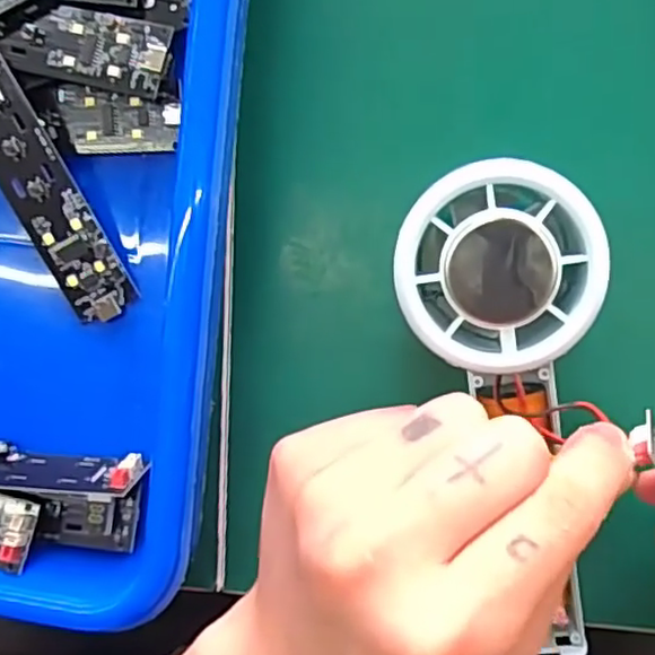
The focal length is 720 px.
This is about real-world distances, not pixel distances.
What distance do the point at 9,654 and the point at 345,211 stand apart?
0.299 meters

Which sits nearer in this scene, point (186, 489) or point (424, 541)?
point (424, 541)

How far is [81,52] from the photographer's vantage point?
0.777ft

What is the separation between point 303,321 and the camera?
0.872ft

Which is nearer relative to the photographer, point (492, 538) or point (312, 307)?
point (492, 538)

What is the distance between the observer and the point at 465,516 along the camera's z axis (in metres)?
0.160

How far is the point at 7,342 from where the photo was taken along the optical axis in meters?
0.266

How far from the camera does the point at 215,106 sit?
0.733ft

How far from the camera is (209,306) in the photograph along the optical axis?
0.753ft

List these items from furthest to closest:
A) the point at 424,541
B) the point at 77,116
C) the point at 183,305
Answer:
1. the point at 77,116
2. the point at 183,305
3. the point at 424,541

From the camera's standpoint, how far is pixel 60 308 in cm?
26.1

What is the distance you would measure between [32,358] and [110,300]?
0.124 ft

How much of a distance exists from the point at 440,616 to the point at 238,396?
0.453 ft

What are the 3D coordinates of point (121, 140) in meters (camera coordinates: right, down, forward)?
(-0.070, -0.064, 0.250)

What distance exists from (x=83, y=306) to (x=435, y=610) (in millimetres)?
165

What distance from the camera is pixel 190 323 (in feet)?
0.743

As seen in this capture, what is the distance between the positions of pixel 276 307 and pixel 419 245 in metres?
0.083

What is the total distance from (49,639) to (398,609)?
0.297 m

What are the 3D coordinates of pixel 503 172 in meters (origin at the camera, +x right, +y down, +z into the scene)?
(0.048, -0.042, 0.193)

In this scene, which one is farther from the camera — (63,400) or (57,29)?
(63,400)

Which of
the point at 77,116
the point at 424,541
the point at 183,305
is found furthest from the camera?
the point at 77,116

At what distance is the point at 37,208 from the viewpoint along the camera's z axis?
0.249 metres

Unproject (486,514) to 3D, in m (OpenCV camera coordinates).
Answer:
(0.036, 0.042, 0.160)
